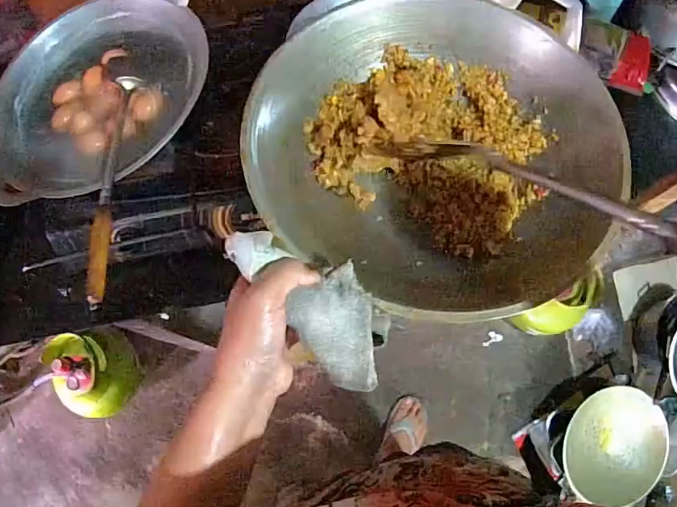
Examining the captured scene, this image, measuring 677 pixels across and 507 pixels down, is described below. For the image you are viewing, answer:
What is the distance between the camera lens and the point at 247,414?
0.35m

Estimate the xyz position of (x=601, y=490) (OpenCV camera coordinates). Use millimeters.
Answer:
(761, 677, 1176)

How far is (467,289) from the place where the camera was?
19.19 inches

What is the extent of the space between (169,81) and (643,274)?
1573 millimetres

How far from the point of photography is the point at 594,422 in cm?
119.3

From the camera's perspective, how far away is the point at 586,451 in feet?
3.90

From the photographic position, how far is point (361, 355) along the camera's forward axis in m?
0.36

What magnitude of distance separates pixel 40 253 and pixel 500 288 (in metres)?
0.69

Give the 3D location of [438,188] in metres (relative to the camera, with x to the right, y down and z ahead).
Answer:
(0.109, -0.073, 0.542)

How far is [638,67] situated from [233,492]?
36.33 inches

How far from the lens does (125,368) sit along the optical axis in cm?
130.1

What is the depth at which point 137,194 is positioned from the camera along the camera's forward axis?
71.0 centimetres

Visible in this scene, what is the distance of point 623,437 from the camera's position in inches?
46.13

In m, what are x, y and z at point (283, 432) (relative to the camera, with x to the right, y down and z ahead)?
(-0.158, 0.484, 1.293)

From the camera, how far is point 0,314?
0.74 meters
